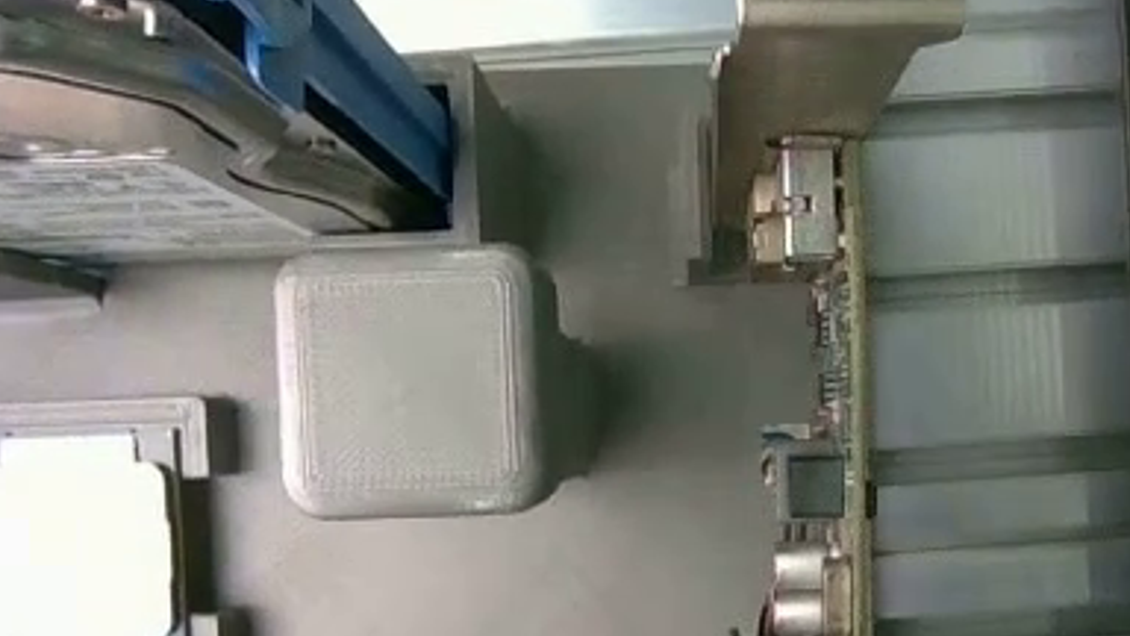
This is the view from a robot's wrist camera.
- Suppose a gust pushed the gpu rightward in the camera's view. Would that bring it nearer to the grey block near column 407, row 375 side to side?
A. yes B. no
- B
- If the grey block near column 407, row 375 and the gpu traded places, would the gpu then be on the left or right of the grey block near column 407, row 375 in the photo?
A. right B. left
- B
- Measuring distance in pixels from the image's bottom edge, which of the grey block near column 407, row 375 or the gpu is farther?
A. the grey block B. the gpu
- A
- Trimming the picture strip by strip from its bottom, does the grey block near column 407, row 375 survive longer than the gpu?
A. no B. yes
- B
